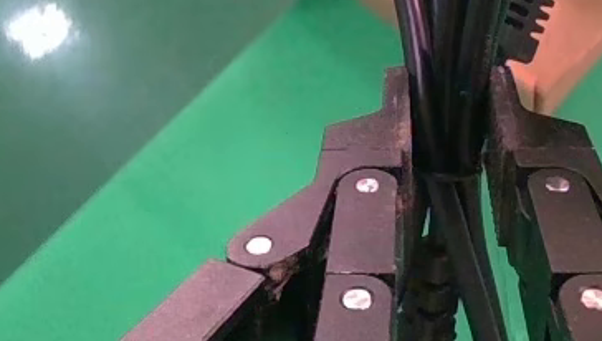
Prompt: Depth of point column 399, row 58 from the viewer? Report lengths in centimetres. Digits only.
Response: 47.8

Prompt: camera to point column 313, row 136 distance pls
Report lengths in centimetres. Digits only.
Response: 47.5

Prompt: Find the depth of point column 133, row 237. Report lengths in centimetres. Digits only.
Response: 48.9

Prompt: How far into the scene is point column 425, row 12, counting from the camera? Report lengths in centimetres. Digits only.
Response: 14.4

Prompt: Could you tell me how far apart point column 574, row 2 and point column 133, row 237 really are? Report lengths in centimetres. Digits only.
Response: 32.7

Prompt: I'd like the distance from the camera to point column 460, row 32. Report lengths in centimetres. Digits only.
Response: 13.9

